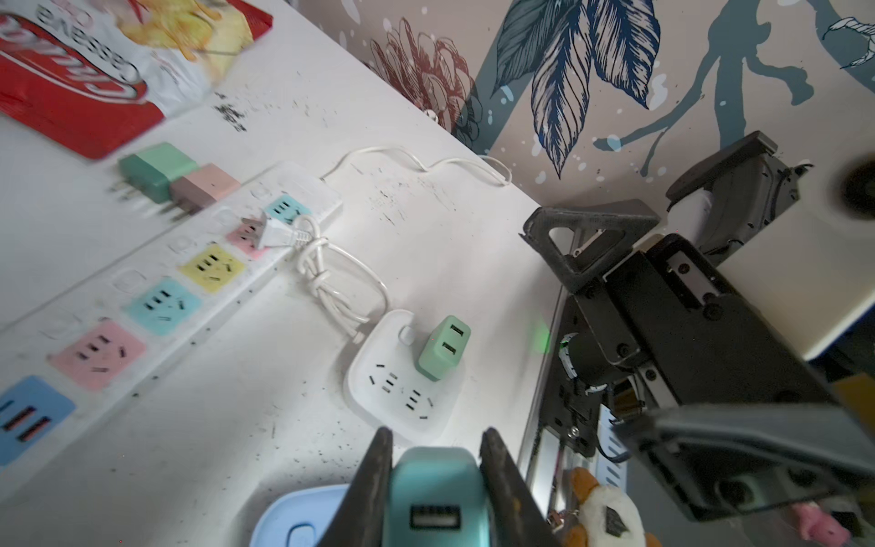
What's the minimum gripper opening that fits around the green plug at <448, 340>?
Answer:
3.0 cm
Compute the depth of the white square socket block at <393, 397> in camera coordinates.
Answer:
26.2 cm
